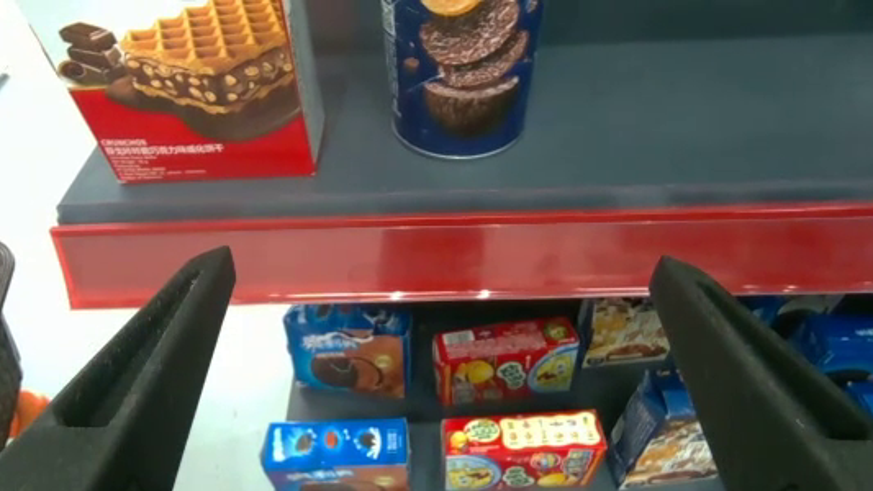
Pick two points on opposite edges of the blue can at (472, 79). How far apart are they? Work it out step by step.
Real size ≈ 6.1 cm
Edges: (392, 79), (529, 79)
Size in pixels = 529 - 392 = 137 px
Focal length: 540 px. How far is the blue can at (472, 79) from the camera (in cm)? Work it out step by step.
Distance from the camera = focal length × real size / size in pixels = 540 × 6.1 / 137 = 24.0 cm
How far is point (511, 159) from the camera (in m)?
0.252
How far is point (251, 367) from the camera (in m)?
1.278
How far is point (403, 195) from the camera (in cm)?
24.2
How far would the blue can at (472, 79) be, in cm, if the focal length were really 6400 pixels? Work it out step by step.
Distance from the camera = focal length × real size / size in pixels = 6400 × 6.1 / 137 = 285.0 cm
